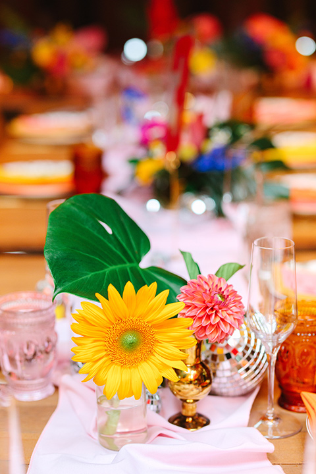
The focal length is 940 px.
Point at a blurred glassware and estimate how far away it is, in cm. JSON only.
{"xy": [272, 318], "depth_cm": 104.4}
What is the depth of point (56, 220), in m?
1.029
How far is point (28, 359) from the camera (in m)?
1.154
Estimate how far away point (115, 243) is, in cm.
105.9
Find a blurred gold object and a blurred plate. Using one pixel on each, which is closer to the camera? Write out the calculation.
Blurred gold object: at (191, 390), depth ≈ 106.7 cm
Blurred plate: at (51, 128), depth ≈ 293.9 cm
Compare the depths: 106.7 < 293.9
Answer: blurred gold object
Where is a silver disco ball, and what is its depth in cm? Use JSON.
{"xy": [236, 363], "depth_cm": 112.6}
